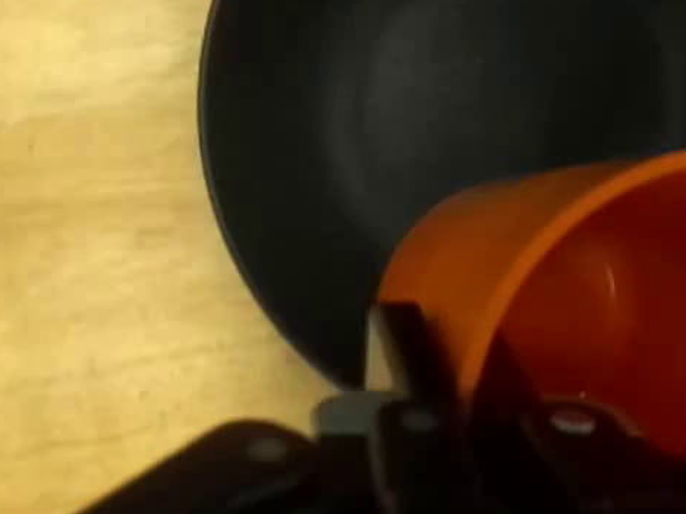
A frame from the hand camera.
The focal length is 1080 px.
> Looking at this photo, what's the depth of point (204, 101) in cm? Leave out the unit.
26.2
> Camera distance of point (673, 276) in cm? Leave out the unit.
22.1
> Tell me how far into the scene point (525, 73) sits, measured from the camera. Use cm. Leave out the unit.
32.9
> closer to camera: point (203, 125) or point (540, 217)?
point (540, 217)
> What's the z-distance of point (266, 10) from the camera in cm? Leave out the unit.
28.6
